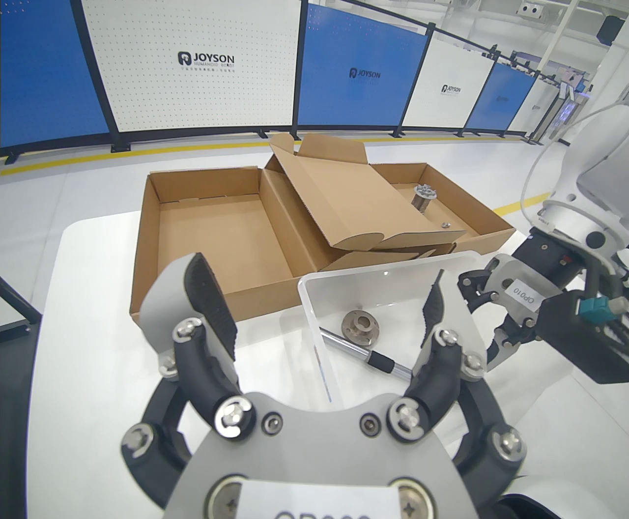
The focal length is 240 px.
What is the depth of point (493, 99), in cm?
284.9
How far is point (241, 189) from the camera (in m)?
0.538
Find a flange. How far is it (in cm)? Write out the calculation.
Position in the image: (362, 325)
Endpoints: (343, 319), (378, 336)
Size in pixels = √((378 - 343)² + (336 - 319)²) = 39 px
Real size ≈ 5.7 cm
Distance from the camera = focal length × real size / size in pixels = 240 × 5.7 / 39 = 35.1 cm
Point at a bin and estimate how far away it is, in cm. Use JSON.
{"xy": [315, 289], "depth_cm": 30.5}
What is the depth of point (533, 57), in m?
2.714
